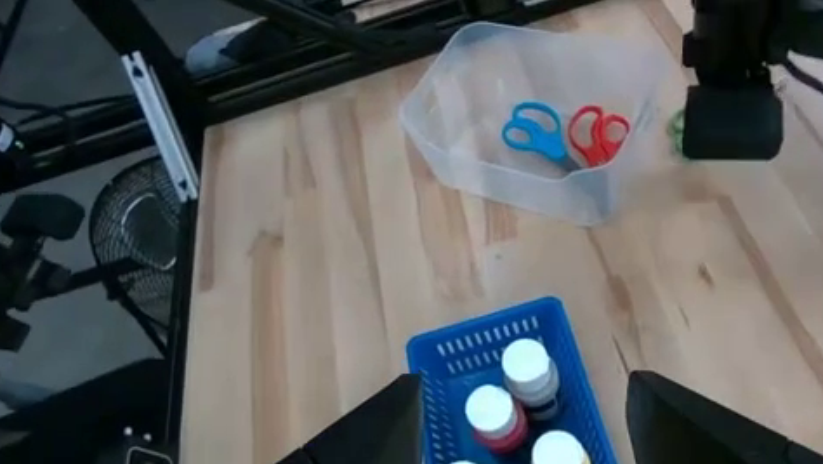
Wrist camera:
need distance the blue scissors located at (528, 136) to the white cap located at (559, 452)
A. 57.2 cm
B. 93.4 cm
C. 35.0 cm
D. 21.4 cm
C
Tell me how far into the scene the white cap located at (559, 452) sits, measured from the camera.
A. 21.2 cm
B. 29.8 cm
B
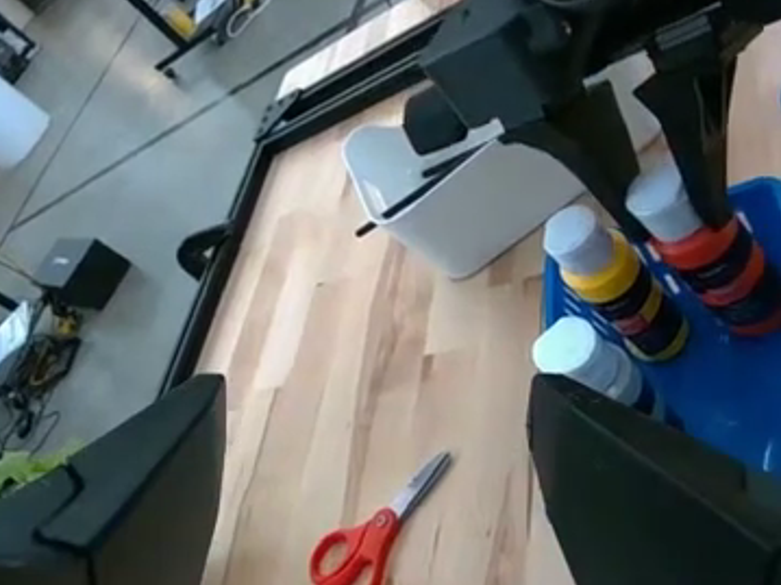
need distance the blue basket located at (753, 390) to the red scissors located at (366, 540)
A. 47.9 cm
B. 22.1 cm
B
Tell me how far into the scene the red scissors sits, measured from the camera.
A. 41.5 cm
B. 19.4 cm
A
